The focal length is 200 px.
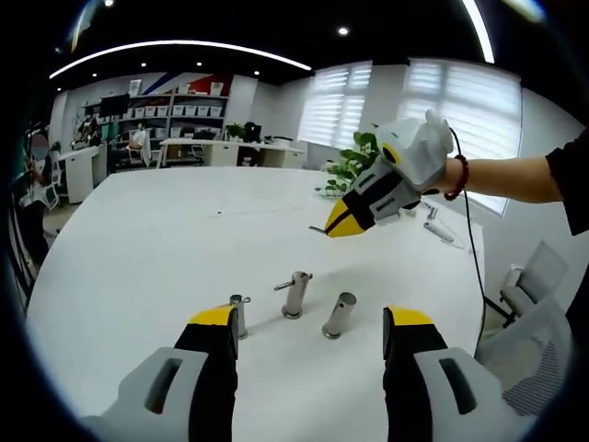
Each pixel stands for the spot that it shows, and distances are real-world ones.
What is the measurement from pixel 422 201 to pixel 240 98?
5.12m

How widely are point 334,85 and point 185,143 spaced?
3.03 m

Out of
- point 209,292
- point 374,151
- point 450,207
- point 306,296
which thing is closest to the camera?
point 209,292

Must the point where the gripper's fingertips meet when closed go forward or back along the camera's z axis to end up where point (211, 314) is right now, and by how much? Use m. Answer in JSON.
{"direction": "back", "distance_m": 0.028}

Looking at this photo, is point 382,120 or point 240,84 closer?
point 382,120

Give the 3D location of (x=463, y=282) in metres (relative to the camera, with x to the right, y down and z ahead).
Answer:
(0.414, 0.153, 0.373)

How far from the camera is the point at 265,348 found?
179 mm

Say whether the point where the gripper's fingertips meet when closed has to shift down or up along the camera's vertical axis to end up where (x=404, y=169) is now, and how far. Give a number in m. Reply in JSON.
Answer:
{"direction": "up", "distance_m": 0.114}

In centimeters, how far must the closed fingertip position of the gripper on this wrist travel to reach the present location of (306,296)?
16.1

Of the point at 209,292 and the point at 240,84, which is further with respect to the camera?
the point at 240,84

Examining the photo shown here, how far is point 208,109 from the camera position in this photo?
12.473 feet

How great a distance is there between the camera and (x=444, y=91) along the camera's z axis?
1.61 metres

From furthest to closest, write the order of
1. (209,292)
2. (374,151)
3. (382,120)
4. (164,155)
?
(164,155) > (382,120) > (374,151) > (209,292)

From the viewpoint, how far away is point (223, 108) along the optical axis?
4.03m

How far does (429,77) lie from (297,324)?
314.8 cm

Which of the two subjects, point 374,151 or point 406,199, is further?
point 374,151

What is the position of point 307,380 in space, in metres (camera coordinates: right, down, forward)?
(0.002, 0.159, 0.151)

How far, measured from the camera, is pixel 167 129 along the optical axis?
3.35m

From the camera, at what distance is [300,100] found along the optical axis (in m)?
4.11

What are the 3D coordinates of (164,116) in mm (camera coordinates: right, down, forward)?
(-3381, -2565, 3178)

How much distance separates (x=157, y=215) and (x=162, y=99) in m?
5.05

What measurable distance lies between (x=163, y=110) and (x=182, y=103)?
0.52 meters

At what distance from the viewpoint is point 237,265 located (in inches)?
11.69

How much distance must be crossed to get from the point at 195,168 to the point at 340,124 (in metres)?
3.07

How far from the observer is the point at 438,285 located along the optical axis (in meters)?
0.34

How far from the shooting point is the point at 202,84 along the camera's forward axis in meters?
3.50

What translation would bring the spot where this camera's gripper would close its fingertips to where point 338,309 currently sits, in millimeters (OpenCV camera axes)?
(31, 33, 77)
